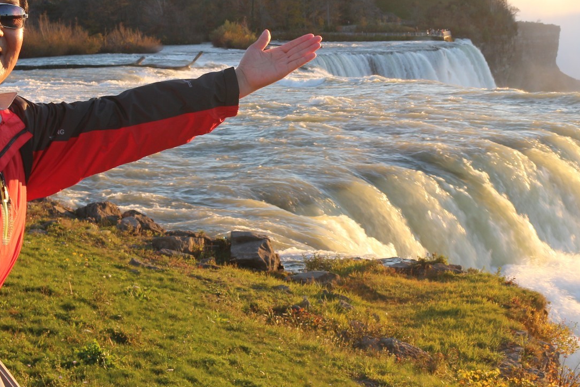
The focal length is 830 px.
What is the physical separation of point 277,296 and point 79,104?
23.0ft

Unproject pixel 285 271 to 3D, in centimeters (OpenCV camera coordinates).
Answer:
(-6, 100, 1076)

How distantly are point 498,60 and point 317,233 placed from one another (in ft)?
195

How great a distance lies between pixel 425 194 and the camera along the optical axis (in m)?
14.5

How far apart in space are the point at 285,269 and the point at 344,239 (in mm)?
2302

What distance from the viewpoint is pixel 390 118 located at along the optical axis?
22.2 metres

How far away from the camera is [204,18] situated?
2469 inches

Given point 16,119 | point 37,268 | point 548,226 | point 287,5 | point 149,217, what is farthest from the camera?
point 287,5

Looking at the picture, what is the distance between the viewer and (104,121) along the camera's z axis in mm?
2619

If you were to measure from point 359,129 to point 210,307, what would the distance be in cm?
1240

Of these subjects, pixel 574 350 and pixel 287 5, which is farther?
pixel 287 5

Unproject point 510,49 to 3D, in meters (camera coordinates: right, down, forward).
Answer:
(18.87, -12.28, 69.62)

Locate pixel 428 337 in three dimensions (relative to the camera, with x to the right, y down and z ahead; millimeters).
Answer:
(1549, 1603, 9302)

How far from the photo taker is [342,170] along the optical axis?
15.6m

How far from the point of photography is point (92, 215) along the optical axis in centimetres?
1226

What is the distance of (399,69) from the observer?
38.8 meters

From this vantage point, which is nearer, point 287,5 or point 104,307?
point 104,307

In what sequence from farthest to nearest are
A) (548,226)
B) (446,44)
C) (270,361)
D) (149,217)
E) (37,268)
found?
(446,44) > (548,226) > (149,217) > (37,268) > (270,361)

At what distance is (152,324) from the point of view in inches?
300

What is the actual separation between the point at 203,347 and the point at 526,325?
4.79 metres

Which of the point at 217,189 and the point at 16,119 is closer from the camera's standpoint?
the point at 16,119

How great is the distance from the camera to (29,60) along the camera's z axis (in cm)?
4121

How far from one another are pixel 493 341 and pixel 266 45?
7358 mm
